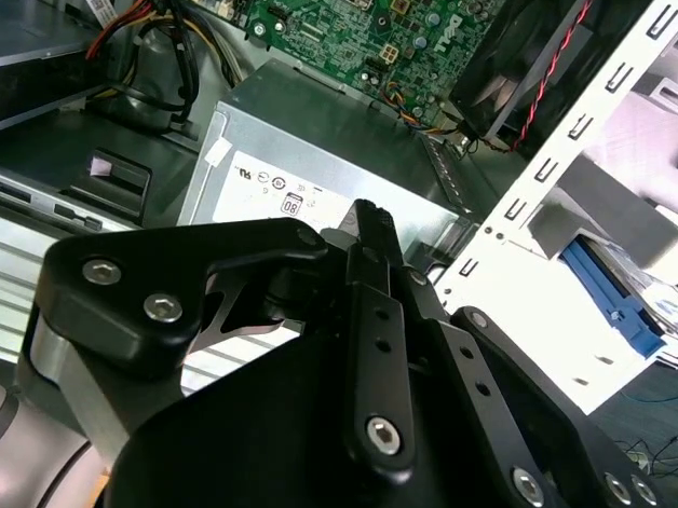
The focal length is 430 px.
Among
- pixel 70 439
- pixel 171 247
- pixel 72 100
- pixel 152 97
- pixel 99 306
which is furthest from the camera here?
pixel 70 439

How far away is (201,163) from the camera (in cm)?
21.0

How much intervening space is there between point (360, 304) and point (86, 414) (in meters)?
0.054

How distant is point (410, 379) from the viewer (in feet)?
0.296

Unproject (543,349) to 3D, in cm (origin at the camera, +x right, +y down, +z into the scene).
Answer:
(23.3, 11.0, 48.5)

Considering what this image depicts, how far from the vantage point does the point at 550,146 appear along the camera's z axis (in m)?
0.185

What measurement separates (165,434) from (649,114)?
412 millimetres

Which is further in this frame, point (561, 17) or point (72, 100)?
point (72, 100)

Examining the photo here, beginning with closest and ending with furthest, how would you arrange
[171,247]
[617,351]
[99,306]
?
[99,306], [171,247], [617,351]

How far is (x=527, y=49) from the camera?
20.0 centimetres

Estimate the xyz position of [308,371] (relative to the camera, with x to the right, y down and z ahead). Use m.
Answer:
(-0.006, 0.022, 0.081)

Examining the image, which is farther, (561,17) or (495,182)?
(495,182)

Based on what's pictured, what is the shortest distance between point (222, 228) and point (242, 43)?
26.5cm

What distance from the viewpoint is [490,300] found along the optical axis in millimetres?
449

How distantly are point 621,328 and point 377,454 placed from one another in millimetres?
289

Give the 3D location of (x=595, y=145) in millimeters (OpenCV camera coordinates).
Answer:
(212, -90, 352)

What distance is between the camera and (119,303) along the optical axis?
7.0 centimetres

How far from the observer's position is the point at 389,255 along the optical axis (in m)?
0.132

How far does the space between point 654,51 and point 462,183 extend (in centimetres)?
11.9

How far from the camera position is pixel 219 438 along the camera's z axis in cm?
6.1

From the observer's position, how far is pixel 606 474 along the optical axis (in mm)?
78

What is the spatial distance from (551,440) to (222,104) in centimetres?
18.0

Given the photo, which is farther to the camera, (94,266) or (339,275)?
(339,275)
